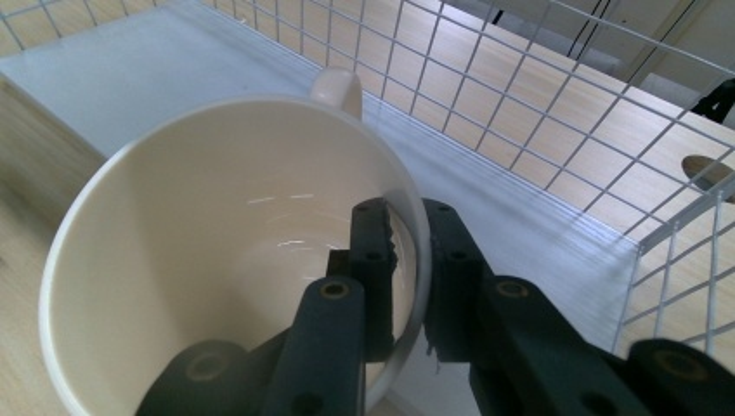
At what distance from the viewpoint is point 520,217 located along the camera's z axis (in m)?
0.222

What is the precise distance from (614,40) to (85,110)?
1.854m

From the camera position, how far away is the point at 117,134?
221 mm

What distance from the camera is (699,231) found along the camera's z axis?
0.822ft

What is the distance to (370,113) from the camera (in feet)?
0.864

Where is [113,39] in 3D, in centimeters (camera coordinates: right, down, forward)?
(-19.0, -12.7, 28.0)

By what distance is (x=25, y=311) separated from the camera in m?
0.168

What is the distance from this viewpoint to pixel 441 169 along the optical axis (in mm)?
238

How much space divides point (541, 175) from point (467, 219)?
0.271ft

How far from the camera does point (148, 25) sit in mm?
298

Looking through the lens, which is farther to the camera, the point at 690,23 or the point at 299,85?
the point at 690,23

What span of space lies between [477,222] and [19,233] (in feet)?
0.792

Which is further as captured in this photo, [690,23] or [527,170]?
[690,23]

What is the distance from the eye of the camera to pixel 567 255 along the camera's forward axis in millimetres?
209

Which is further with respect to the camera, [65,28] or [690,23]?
[690,23]

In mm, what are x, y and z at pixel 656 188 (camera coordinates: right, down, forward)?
(210, -14, 272)

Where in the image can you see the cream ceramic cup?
(217, 260)

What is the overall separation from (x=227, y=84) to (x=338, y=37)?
0.414 ft
